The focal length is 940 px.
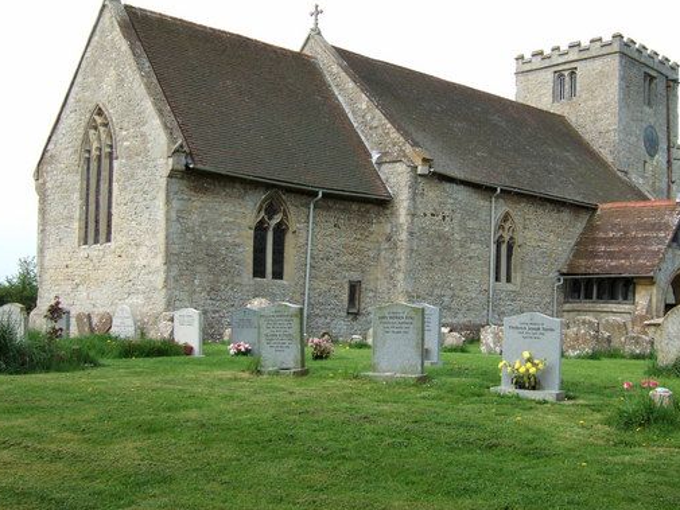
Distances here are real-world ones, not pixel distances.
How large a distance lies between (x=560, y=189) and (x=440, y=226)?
6.70 metres

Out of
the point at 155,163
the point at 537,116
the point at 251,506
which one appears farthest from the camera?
the point at 537,116

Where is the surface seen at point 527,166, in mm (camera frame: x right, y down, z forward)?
(6072, -2883, 30194)

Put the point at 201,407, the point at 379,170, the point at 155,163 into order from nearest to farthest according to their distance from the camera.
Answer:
1. the point at 201,407
2. the point at 155,163
3. the point at 379,170

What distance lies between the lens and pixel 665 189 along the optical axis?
4087cm

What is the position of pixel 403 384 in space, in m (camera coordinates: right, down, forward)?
(0.87, 1.77, 12.86)

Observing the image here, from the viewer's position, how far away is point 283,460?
29.1 feet

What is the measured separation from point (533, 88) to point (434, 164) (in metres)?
17.3

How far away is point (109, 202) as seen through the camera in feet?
77.4

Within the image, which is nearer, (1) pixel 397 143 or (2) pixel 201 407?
(2) pixel 201 407

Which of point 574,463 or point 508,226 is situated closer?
point 574,463

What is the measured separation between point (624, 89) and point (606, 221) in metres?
9.63

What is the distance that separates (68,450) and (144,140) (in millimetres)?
13902

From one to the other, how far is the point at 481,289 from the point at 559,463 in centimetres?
1873

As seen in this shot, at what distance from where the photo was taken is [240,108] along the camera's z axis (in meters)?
24.1

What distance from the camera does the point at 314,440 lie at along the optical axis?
9.42m

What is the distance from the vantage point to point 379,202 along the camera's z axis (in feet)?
82.6

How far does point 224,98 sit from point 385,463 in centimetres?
1671

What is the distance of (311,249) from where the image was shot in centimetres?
2379

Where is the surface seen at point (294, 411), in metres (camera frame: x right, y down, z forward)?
(-0.52, 1.76, 10.66)

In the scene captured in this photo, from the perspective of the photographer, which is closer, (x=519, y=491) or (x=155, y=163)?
(x=519, y=491)

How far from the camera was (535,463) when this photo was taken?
871cm

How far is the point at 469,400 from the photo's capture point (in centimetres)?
1165
